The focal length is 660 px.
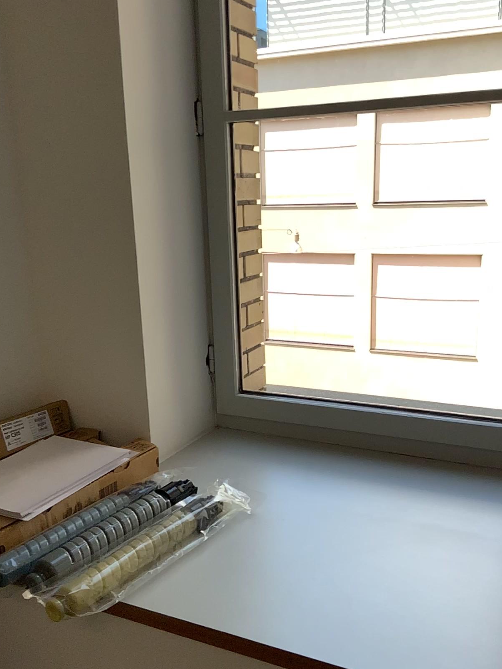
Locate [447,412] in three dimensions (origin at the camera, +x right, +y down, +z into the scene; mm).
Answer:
(469, 186, 1572)

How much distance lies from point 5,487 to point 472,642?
0.86 metres

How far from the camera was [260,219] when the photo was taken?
300cm

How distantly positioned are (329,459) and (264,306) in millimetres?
638

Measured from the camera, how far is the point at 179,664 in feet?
3.39

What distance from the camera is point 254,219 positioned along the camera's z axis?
191 cm

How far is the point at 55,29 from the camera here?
1.41 metres

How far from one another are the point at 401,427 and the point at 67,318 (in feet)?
2.70

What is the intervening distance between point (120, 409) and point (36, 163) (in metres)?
0.59

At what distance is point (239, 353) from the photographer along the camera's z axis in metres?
1.80

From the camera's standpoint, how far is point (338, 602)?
1014mm

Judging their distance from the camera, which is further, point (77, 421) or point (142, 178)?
point (77, 421)

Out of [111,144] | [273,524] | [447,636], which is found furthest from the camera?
[111,144]

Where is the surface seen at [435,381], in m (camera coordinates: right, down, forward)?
(0.59, 0.15, 2.10)

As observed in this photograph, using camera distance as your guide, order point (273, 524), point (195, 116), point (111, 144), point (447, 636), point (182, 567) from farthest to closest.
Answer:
1. point (195, 116)
2. point (111, 144)
3. point (273, 524)
4. point (182, 567)
5. point (447, 636)

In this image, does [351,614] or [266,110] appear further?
[266,110]

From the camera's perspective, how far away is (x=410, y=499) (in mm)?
1360

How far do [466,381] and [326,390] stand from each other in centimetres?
43

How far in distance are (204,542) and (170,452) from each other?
0.44 meters

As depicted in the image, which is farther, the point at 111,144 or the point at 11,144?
the point at 11,144

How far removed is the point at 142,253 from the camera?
1.48 meters

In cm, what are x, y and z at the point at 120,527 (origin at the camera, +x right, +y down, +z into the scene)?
(-23, 34, 118)

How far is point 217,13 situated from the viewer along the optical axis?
1556mm
